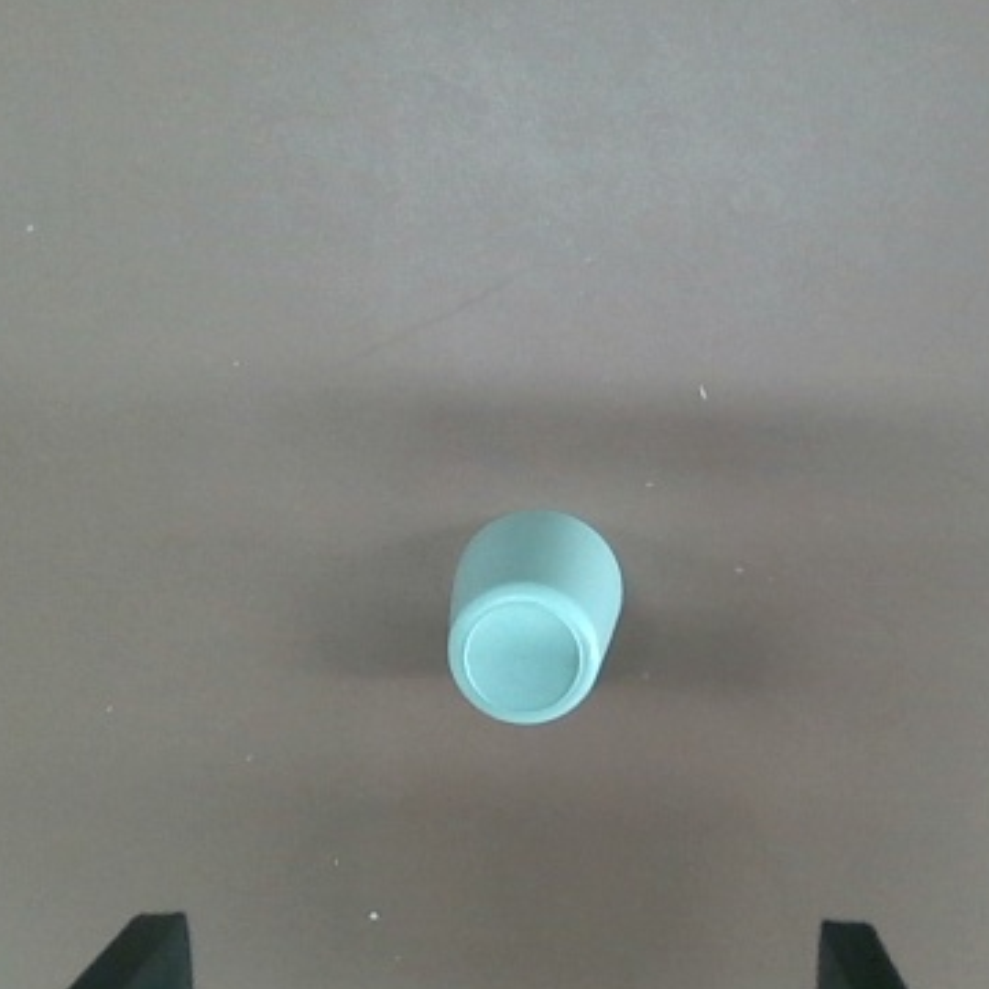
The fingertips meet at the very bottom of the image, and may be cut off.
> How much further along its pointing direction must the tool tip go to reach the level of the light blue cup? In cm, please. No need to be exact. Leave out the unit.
24
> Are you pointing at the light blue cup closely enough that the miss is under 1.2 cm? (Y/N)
N
